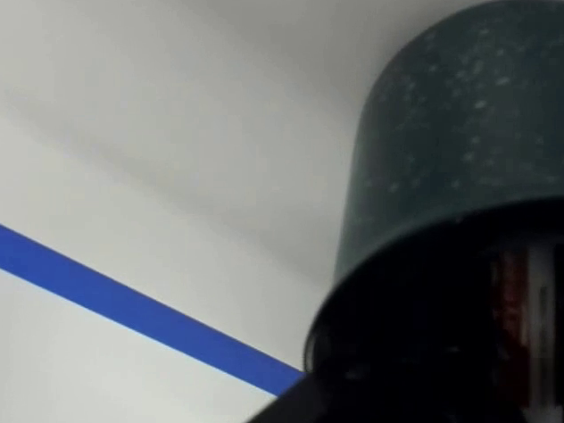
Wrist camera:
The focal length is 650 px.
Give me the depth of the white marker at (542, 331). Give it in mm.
138
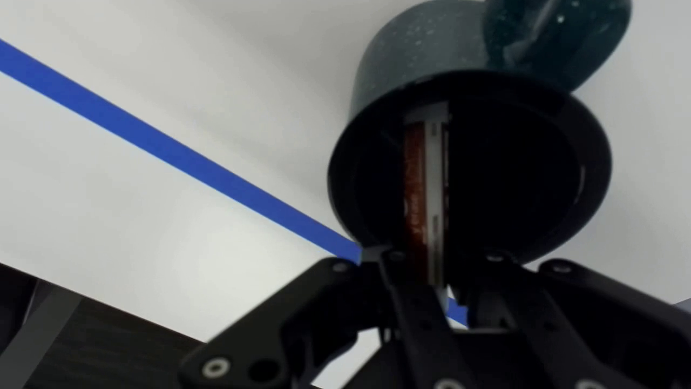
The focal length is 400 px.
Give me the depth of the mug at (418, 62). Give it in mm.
130
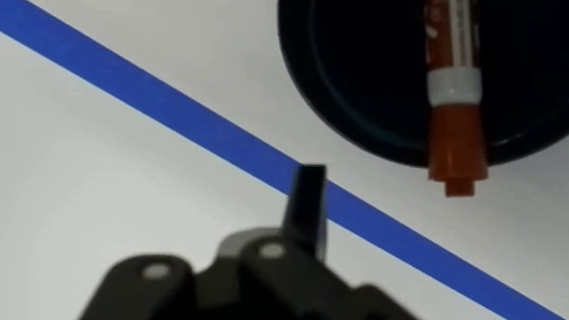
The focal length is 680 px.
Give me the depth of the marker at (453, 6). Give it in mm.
204
